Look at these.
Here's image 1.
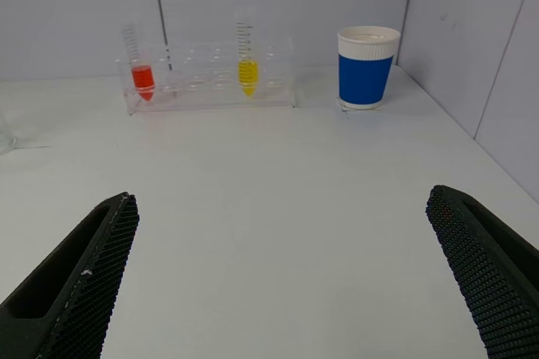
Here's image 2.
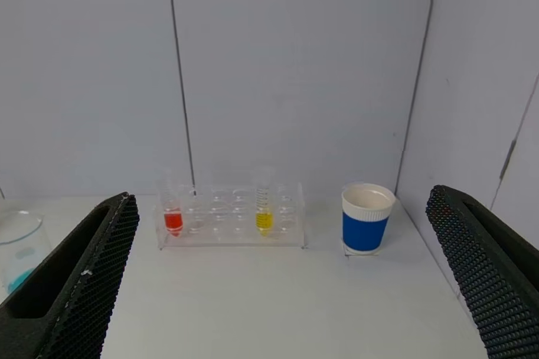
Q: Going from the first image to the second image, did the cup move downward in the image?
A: yes
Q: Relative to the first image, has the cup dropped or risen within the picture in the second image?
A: dropped
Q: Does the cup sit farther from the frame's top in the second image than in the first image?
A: yes
